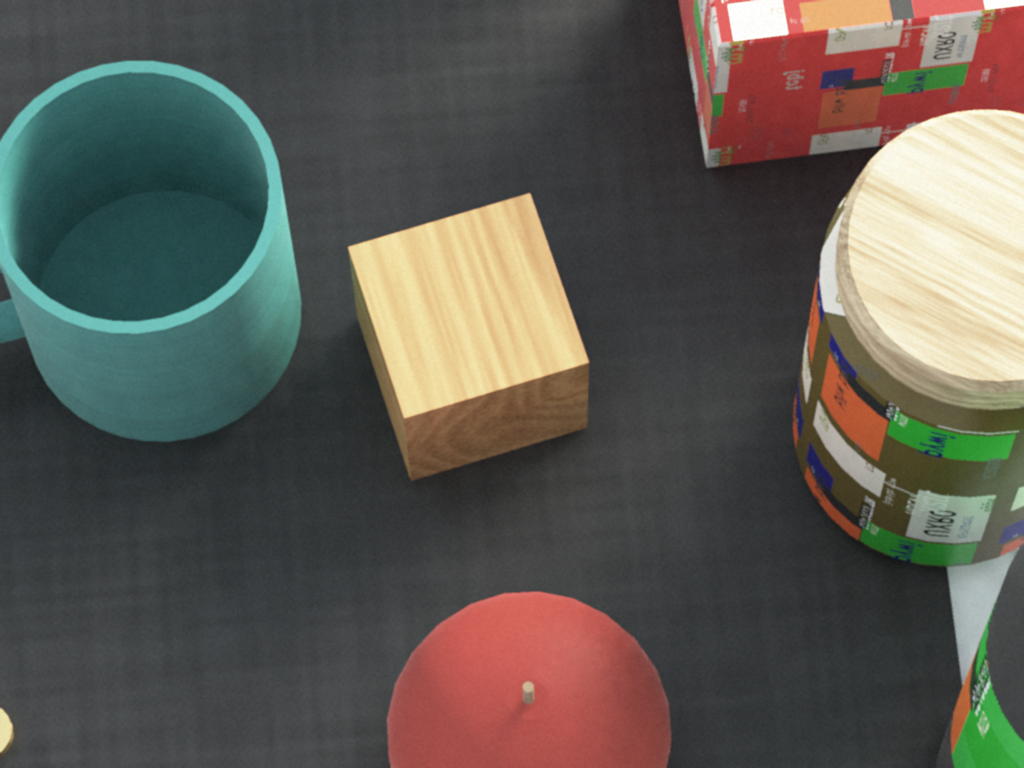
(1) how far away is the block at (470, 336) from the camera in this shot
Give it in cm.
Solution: About 90.5 cm
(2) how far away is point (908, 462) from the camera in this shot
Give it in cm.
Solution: About 86.2 cm
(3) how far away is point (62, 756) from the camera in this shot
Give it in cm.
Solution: About 91.7 cm
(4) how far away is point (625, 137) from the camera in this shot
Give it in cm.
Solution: About 97.3 cm
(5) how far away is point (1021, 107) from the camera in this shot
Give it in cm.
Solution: About 96.0 cm
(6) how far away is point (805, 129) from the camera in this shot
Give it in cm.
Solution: About 95.5 cm
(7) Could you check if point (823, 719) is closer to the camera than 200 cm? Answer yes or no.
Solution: Yes
